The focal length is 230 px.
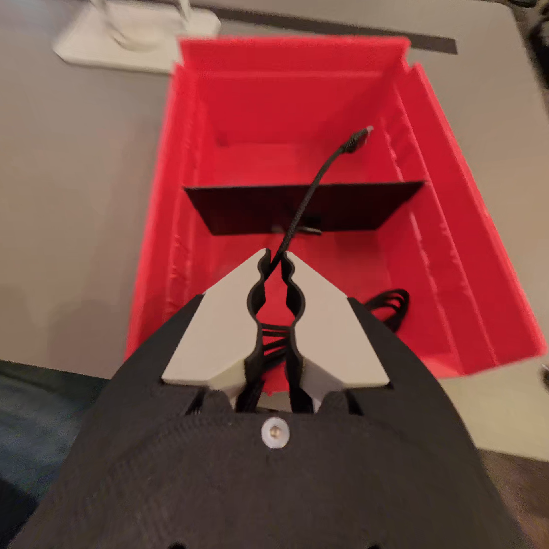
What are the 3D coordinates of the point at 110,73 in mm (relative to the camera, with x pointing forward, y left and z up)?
(348, 248, 305)

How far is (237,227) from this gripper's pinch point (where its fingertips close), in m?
0.098

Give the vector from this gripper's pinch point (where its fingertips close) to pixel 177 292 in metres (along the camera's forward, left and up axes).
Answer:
(0.012, 0.070, -0.028)

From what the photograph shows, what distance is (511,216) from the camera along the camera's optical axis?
26.9cm

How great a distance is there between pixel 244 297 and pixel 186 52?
0.248 meters

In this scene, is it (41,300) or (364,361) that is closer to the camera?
(364,361)

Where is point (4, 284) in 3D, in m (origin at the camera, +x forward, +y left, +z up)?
(0.227, 0.266, -0.010)

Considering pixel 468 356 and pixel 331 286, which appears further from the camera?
pixel 468 356

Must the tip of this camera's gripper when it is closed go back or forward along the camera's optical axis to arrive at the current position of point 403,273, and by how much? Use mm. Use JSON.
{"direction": "forward", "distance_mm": 64}

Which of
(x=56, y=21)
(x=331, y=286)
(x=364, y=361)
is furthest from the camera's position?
(x=56, y=21)

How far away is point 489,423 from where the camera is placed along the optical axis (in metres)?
0.196

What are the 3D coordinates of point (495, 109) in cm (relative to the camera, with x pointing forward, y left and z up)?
(33.5, -32.2, 24.0)

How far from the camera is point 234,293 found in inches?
3.77

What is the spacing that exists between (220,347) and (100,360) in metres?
0.198

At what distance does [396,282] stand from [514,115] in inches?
13.44

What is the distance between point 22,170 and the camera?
27.8 centimetres

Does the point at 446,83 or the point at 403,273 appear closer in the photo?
the point at 403,273

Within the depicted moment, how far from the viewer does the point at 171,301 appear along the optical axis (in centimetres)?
15.7

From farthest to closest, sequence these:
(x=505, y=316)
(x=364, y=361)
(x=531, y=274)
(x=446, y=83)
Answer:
(x=446, y=83), (x=531, y=274), (x=505, y=316), (x=364, y=361)

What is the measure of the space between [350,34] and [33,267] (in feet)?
1.894

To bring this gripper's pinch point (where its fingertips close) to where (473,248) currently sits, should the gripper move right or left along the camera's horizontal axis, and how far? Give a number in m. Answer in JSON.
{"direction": "right", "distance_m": 0.133}

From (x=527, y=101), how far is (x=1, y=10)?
34.62 inches

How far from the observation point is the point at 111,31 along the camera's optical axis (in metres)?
0.378

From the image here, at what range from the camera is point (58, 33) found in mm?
382

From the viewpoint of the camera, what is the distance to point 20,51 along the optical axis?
0.361m

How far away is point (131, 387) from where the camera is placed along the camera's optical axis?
62 millimetres

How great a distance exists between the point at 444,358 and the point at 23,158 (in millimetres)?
495
